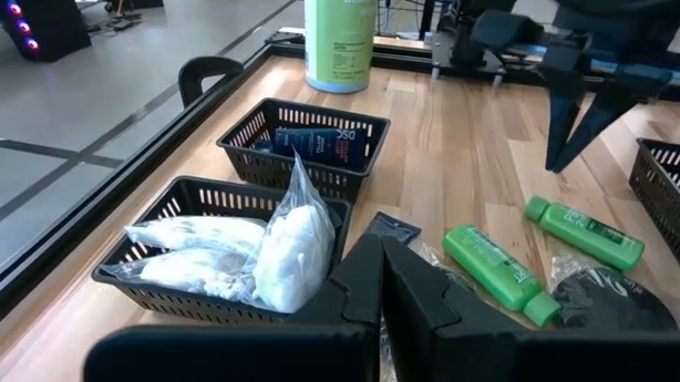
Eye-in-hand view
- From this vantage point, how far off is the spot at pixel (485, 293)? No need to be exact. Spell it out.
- eleven inches
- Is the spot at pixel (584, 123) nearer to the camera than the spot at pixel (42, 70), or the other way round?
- the spot at pixel (584, 123)
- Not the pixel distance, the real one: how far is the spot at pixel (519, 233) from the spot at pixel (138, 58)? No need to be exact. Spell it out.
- one hundred thirty-seven inches
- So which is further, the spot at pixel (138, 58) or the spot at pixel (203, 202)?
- the spot at pixel (138, 58)
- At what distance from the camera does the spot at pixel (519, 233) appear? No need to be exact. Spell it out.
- fourteen inches
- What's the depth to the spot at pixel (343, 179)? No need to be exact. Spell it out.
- thirteen inches
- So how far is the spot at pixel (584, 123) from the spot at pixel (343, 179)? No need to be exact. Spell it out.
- eight inches
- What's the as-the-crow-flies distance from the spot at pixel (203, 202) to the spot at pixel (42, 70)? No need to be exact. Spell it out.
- one hundred thirty-four inches
